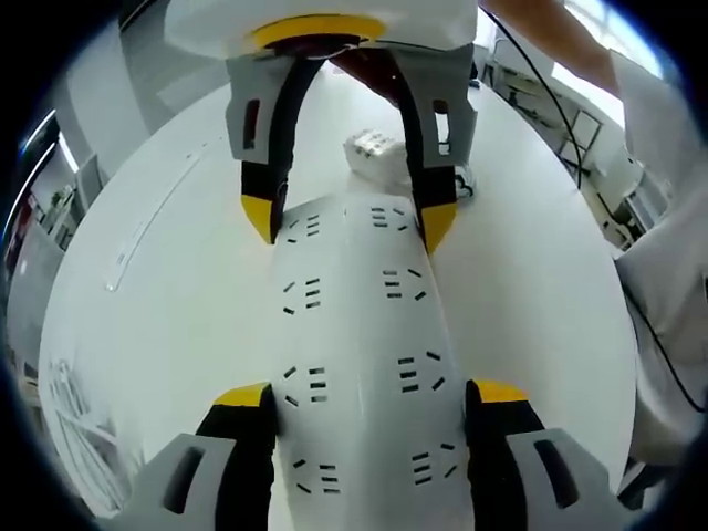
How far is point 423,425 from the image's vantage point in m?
0.085

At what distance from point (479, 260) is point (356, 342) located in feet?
0.378

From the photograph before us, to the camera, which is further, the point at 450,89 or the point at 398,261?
the point at 398,261

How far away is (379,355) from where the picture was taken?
101 mm

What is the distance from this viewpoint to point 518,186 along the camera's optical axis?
0.690 ft

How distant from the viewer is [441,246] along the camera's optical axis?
168mm

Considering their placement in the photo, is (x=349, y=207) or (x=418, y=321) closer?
(x=418, y=321)

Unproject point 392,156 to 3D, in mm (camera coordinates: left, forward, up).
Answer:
(-23, 176, 100)

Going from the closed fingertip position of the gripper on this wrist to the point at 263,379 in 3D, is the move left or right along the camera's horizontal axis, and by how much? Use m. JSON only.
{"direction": "left", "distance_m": 0.059}

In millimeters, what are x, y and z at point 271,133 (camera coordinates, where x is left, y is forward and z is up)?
(45, 91, 69)

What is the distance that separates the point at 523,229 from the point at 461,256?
0.082m

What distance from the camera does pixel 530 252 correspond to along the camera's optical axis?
16.5 centimetres

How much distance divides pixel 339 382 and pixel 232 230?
16.5 centimetres

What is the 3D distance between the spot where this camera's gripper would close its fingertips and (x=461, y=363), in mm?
62

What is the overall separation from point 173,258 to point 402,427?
23.7 cm

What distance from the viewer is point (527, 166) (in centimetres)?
23.6

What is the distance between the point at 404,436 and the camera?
82mm

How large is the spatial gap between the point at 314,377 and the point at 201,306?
0.117m

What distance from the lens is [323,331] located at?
0.109 m

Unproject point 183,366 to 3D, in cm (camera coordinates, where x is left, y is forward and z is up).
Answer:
(13.3, 12.4, -6.7)

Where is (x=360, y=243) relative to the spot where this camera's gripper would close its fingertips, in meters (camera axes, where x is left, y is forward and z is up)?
(0.000, 0.007, 0.069)

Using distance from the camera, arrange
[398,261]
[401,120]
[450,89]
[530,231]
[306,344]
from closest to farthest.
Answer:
[450,89]
[306,344]
[398,261]
[530,231]
[401,120]

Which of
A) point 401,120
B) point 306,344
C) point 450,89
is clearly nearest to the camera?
point 450,89

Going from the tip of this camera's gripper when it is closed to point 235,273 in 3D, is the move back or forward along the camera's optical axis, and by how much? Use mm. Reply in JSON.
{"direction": "forward", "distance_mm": 37}

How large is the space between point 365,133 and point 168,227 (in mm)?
240

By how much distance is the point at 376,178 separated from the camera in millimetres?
192

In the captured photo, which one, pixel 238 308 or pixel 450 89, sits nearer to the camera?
pixel 450 89
